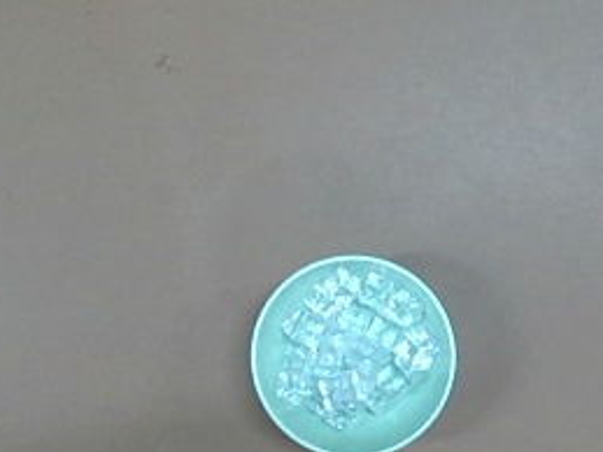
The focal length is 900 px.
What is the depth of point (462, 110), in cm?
62.2
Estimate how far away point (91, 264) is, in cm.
64.0
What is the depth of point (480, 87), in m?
0.62
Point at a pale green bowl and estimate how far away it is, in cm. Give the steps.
Location: (371, 436)
Edge pixels: (252, 356), (455, 356)
Size in pixels = 455 - 252 = 203 px
True size ≈ 13.4 cm
Depth = focal length × true size / size in pixels = 900 × 13.4 / 203 = 59.4 cm
